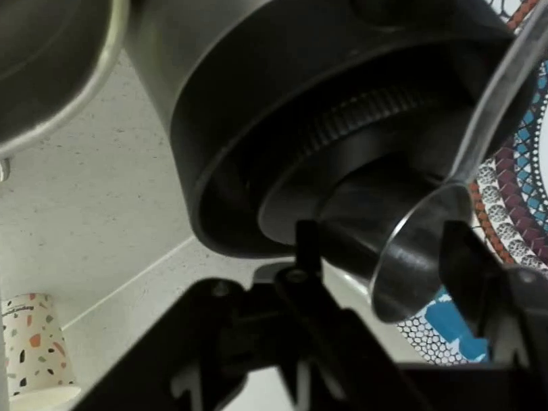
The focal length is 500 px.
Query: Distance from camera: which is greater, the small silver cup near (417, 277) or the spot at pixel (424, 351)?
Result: spot at pixel (424, 351)
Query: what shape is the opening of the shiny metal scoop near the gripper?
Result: round
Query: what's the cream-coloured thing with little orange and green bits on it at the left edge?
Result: it looks like a paper cup.
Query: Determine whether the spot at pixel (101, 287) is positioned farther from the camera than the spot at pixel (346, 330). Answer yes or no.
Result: Yes.
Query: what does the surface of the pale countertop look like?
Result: it's pale with tiny dark specks scattered over it.
